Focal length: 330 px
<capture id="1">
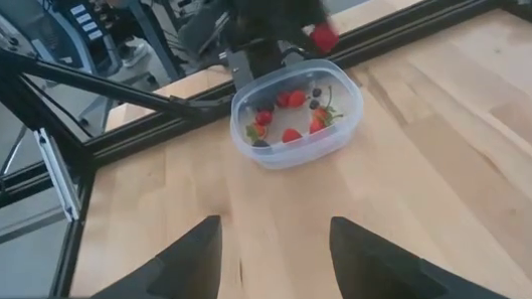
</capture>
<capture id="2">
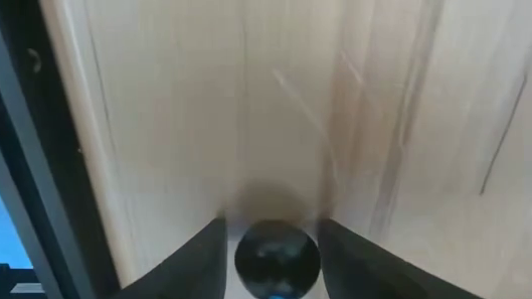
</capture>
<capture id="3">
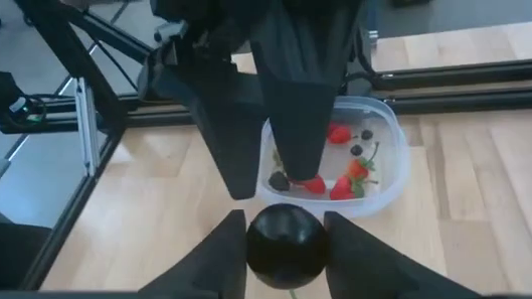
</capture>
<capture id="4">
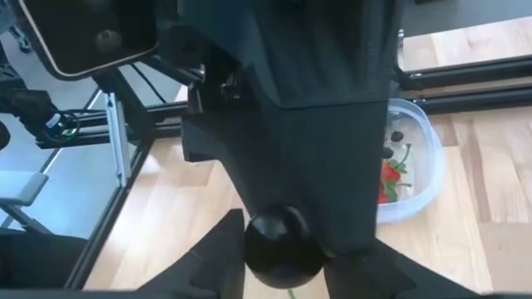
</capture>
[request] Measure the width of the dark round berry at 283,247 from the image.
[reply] 1.9 cm
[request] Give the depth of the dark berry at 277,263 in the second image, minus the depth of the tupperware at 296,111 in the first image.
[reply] -41.5 cm
